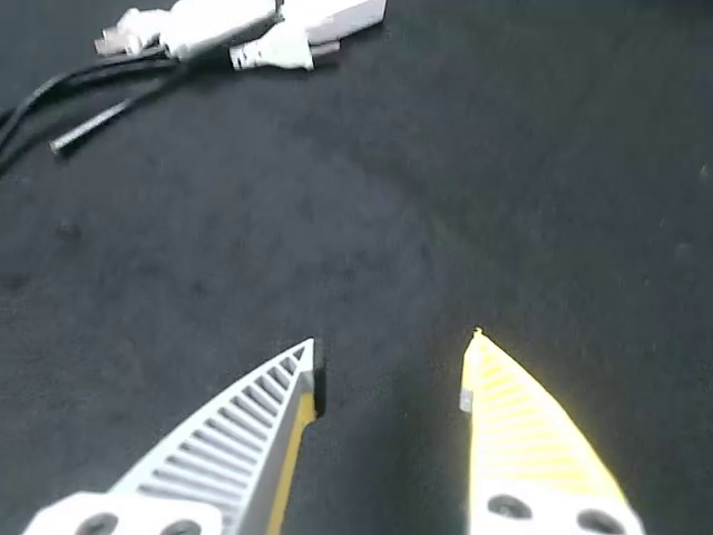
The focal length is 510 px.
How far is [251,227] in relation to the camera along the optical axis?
0.665ft

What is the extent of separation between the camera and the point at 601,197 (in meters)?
0.22

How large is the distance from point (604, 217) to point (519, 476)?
16.8 centimetres

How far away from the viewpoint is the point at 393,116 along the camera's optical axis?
0.781ft

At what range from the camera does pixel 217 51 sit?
23.6 cm

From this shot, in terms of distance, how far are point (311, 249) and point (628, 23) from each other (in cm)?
23.5

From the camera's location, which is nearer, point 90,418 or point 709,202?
point 90,418

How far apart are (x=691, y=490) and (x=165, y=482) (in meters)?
0.17

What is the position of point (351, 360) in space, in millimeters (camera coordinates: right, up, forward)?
(3, -35, 180)

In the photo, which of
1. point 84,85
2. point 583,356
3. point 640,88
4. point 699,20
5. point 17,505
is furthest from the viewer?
point 699,20

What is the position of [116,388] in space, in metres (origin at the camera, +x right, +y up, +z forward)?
(-0.076, -0.042, 0.169)

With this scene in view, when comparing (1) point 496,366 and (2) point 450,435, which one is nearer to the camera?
(1) point 496,366

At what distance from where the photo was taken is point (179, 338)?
179 millimetres

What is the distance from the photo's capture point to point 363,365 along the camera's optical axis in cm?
17.9

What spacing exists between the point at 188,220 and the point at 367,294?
7.7 cm

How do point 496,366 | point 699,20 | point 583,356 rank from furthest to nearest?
point 699,20, point 583,356, point 496,366

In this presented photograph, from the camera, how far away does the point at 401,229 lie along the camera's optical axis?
208 mm

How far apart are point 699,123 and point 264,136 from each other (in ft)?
0.71

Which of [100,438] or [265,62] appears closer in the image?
[100,438]

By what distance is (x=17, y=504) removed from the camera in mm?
150

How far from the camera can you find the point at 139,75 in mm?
232

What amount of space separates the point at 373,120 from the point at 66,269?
0.14 meters

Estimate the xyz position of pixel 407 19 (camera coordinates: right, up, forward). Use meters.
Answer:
(0.034, 0.129, 0.272)
